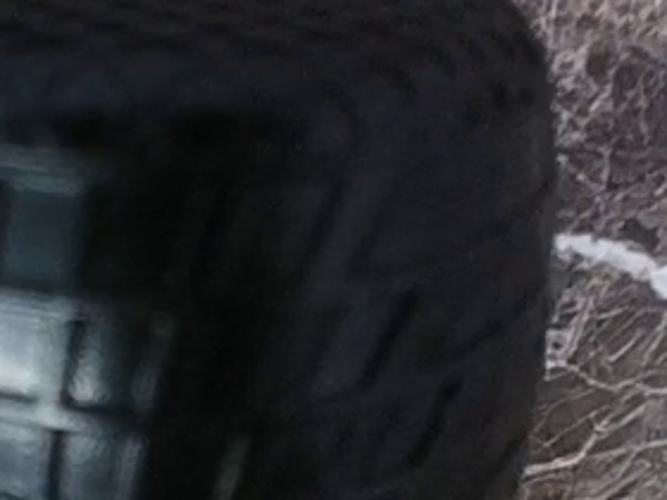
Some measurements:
Seen from the camera, point (32,475) lies at a depth of 4.3 cm.
The distance from the camera to point (646,89) is 14.8 cm.
Looking at point (630,108) and point (437,167), what sits nearer the lens is point (437,167).
Measured from the camera, point (641,363) is 16.0 cm away.
